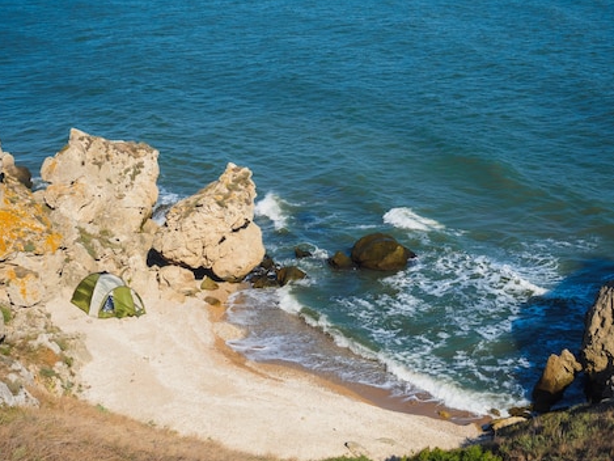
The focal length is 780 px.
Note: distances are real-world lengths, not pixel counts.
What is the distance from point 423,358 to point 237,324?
8.64 meters

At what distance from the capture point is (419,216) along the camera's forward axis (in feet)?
151

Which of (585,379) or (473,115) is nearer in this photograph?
(585,379)

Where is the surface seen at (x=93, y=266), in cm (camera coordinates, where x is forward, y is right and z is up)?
(3464, -945, -160)

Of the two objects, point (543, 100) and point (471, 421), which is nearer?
point (471, 421)

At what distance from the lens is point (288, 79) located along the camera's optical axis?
67.2 m

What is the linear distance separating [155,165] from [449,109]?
92.4 ft

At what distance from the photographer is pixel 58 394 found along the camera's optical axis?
87.5 ft

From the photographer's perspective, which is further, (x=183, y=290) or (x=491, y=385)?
(x=183, y=290)

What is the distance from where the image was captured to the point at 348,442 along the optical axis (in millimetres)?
26126

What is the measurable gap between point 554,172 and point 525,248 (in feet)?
32.9

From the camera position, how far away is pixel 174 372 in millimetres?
30211

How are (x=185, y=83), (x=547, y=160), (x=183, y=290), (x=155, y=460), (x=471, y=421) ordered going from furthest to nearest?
(x=185, y=83), (x=547, y=160), (x=183, y=290), (x=471, y=421), (x=155, y=460)

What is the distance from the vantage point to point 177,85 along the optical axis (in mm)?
67588

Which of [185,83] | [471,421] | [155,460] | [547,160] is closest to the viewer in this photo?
[155,460]

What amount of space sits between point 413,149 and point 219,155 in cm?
1366

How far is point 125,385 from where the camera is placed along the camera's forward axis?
94.0 feet

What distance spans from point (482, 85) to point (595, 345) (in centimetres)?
3747

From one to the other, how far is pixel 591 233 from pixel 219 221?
69.4 ft

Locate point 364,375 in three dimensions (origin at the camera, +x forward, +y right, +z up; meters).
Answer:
(32.50, 2.43, -6.09)

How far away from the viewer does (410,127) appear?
57.5 metres

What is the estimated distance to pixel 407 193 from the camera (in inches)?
1937

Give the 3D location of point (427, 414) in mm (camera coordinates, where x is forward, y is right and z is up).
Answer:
(29839, 4669, -7130)
